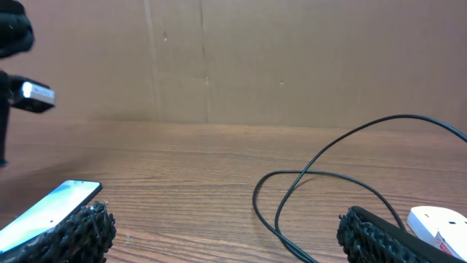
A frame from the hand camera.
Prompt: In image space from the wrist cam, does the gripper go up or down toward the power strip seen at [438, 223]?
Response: down

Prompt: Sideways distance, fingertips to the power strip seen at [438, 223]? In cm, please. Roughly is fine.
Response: right 25 centimeters

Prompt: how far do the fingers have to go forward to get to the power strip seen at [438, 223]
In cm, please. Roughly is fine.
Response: about 14 centimeters

